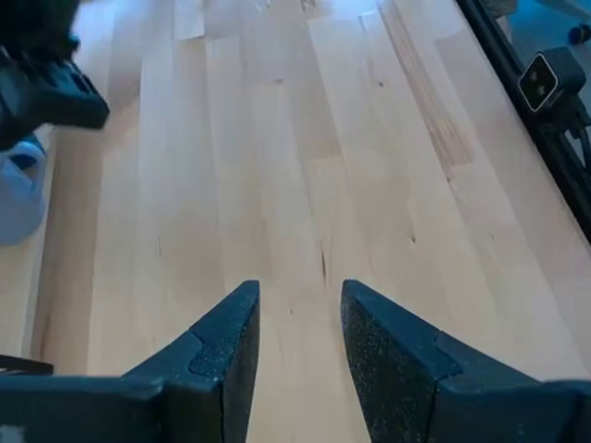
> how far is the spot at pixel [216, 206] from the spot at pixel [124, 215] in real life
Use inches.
Roughly 4.1 inches
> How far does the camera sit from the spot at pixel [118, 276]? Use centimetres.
Roughly 39.7 centimetres
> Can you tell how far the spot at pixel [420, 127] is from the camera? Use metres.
Roughly 0.448 metres
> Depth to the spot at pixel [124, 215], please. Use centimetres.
Roughly 42.9 centimetres
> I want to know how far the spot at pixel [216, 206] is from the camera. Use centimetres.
Roughly 42.5 centimetres
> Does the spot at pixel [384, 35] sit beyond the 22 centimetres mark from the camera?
Yes
